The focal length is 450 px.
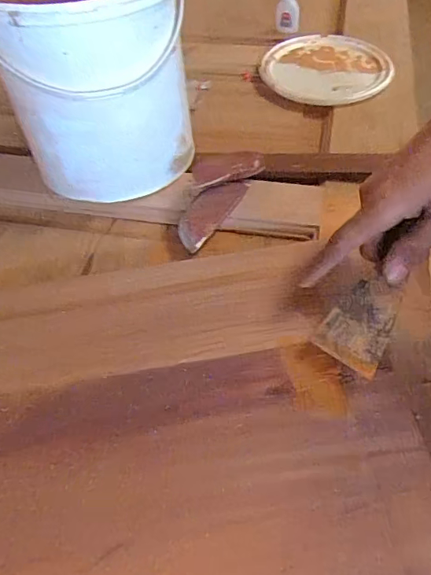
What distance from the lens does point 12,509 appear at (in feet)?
0.99

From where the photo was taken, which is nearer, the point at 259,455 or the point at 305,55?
the point at 259,455

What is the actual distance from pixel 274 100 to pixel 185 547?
0.50 metres

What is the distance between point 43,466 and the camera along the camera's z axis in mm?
315

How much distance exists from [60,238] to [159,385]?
8.18 inches

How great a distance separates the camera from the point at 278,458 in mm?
298

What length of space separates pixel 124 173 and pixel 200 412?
25.2 cm

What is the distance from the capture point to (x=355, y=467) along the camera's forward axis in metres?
0.29

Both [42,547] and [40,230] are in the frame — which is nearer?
[42,547]

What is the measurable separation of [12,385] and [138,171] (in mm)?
228

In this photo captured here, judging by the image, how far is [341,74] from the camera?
59.1cm

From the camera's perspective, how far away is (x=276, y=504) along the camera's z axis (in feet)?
0.93

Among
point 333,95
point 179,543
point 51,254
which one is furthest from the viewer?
point 333,95

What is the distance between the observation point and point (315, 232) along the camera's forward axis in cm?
43.4

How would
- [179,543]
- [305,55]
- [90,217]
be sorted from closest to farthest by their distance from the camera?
1. [179,543]
2. [90,217]
3. [305,55]

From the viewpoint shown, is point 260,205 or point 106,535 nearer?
point 106,535

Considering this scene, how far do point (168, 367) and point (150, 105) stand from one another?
0.789 feet

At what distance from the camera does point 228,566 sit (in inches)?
10.51

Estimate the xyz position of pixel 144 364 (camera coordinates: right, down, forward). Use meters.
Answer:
(-0.053, 0.057, 0.349)

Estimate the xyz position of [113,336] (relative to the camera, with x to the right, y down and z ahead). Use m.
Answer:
(-0.080, 0.037, 0.366)

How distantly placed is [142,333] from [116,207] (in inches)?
6.79

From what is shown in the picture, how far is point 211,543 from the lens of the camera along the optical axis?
0.28m

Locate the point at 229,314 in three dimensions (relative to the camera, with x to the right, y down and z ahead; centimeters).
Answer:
(1.2, 2.1, 36.5)
